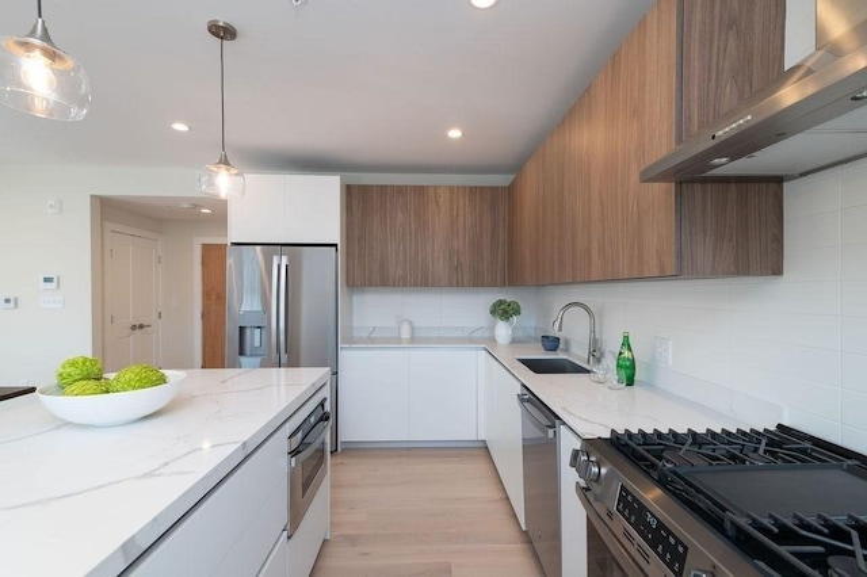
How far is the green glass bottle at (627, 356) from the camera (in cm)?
180.9
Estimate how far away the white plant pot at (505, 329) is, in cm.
335.4
